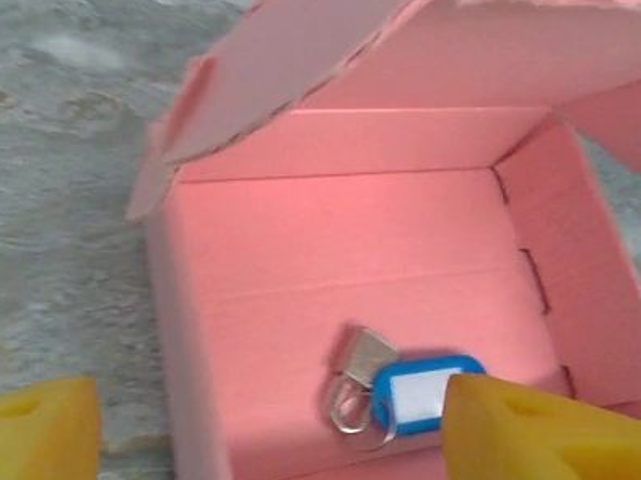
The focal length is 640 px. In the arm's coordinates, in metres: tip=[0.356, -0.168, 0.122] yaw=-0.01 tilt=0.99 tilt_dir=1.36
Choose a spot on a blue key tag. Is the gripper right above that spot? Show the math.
Blue key tag: at (427, 391)
Spot straight below the gripper: (161, 470)
Error right in the picture ~ 0.082 m
Error up in the picture ~ 0.026 m
Picture right, in the arm's axes = (cos(yaw), sin(yaw)) = (cos(-0.01), sin(-0.01)) = (1.000, -0.010)
Picture up, in the arm's axes = (-sin(yaw), cos(yaw)) = (0.010, 1.000)
Move = error right * picture right + error up * picture up = 0.082 * (1.000, -0.010) + 0.026 * (0.010, 1.000) = (0.082, 0.025) m
Goal = tip + move = (0.356, -0.168) + (0.082, 0.025) = (0.438, -0.143) m
Length of the move = sqrt(0.082**2 + 0.025**2) = 0.086 m
Lined up (within 0.02 m)? 0.086 >= 0.02, so no
